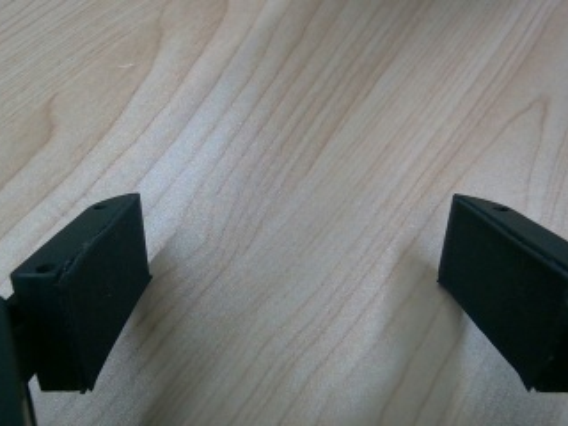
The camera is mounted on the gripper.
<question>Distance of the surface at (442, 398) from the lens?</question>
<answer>about 3.6 inches</answer>
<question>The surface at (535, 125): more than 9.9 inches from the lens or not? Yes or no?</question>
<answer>no</answer>
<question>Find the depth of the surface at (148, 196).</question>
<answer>about 4.4 inches</answer>
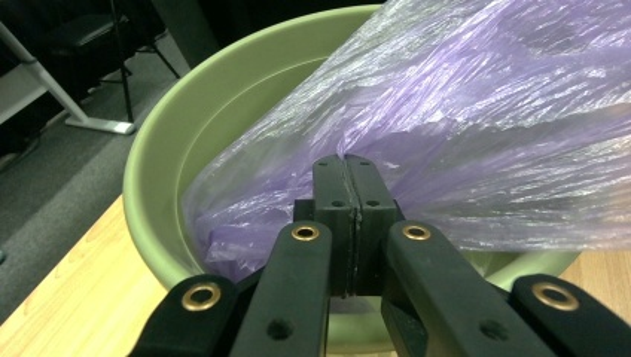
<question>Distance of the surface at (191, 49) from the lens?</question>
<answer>about 53.6 inches</answer>
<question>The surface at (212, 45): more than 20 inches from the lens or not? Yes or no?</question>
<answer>yes</answer>
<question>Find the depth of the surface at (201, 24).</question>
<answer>about 52.4 inches</answer>
